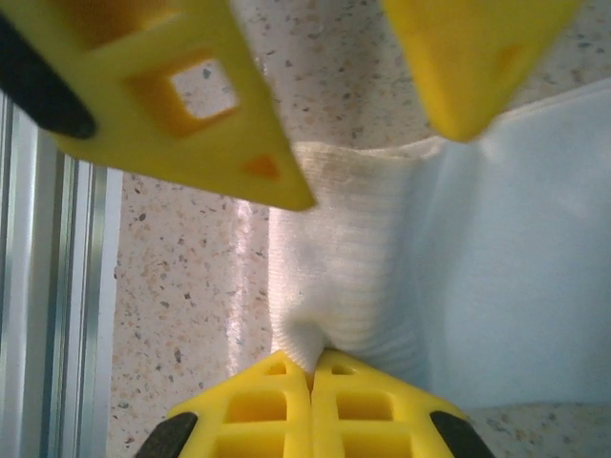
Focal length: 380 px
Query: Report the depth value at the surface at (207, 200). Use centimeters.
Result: 13.5 cm
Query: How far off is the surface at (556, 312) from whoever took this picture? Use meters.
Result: 0.102 m
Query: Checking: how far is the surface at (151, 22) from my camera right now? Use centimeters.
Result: 4.0 cm
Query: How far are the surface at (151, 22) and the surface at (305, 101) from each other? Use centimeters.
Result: 8.8 cm
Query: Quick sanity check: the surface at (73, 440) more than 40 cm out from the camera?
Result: No
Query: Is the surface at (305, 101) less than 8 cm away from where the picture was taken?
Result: No
